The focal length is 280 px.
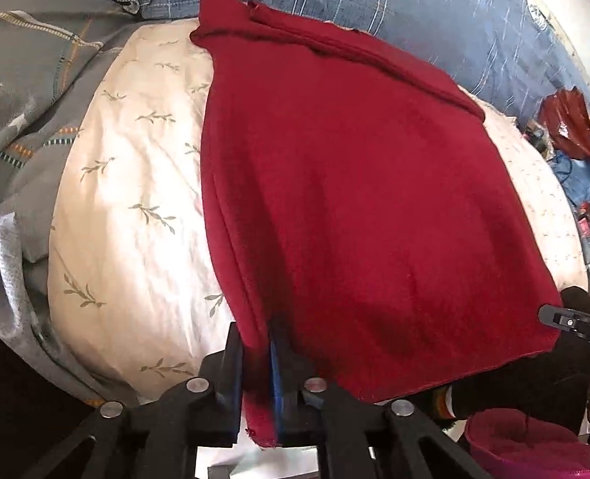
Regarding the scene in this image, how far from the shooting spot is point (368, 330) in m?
0.12

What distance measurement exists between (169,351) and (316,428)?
8.3 centimetres

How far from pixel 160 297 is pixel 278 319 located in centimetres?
5.7

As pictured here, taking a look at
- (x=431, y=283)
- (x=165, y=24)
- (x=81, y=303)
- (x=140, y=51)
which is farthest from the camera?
(x=165, y=24)

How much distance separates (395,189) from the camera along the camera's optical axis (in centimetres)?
16.9

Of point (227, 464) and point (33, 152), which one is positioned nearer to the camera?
point (33, 152)

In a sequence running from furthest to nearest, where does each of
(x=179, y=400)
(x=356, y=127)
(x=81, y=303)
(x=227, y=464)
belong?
(x=227, y=464) → (x=356, y=127) → (x=81, y=303) → (x=179, y=400)

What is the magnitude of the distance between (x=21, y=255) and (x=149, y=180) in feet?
0.27

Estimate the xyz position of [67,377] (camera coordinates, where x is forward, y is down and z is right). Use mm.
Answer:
(89, 66, -107)

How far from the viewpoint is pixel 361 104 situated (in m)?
0.21

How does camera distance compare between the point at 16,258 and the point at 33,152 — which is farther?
the point at 33,152

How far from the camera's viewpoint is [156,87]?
17.6 centimetres

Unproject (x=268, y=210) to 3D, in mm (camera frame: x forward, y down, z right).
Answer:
(134, -14, -12)

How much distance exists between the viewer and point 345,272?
134 mm

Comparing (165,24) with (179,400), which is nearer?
(179,400)

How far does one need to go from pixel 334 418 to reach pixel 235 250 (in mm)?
79

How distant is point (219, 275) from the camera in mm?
116

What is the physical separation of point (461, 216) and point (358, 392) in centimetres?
14.4

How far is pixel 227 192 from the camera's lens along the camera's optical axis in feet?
0.42

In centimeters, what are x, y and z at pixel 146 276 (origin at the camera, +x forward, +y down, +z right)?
(12.0, 1.7, -7.0)

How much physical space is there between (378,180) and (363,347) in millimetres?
99

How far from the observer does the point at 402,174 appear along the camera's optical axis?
17.8 cm

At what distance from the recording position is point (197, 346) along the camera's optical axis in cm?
11.8
